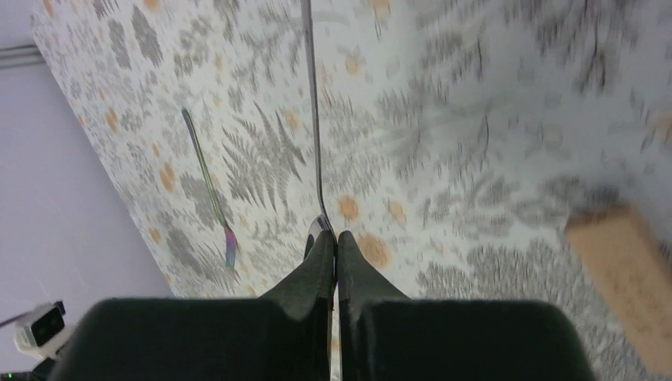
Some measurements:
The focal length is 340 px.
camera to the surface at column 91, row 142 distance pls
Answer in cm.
78.3
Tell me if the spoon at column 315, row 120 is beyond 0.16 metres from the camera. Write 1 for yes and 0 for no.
1
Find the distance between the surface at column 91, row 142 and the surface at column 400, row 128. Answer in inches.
32.8
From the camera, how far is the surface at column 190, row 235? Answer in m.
0.571
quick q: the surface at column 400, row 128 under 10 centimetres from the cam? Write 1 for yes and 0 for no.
0
